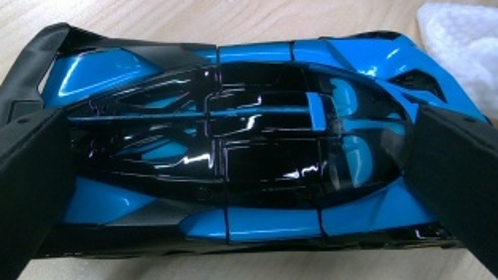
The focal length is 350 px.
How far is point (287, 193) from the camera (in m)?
0.085
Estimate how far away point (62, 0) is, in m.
0.161
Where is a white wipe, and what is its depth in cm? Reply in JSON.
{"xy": [482, 40], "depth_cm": 14.0}
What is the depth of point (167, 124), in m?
0.088
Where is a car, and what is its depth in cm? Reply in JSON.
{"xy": [241, 151], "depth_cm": 8.5}
